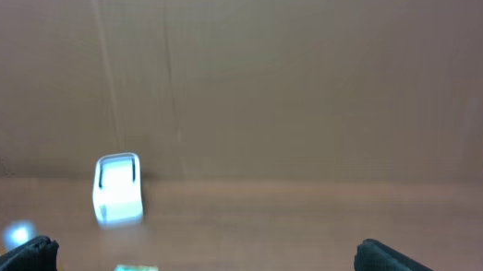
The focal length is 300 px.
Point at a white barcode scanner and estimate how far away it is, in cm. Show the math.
Pixel: (116, 183)
Edges: (92, 191), (141, 188)
Size in pixels = √((141 − 92)² + (191 − 188)²) = 49 px
True size ≈ 9.3 cm
Distance = focal length × true size / size in pixels = 300 × 9.3 / 49 = 56.9 cm
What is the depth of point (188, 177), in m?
0.717
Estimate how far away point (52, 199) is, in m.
0.675
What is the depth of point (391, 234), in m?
0.499
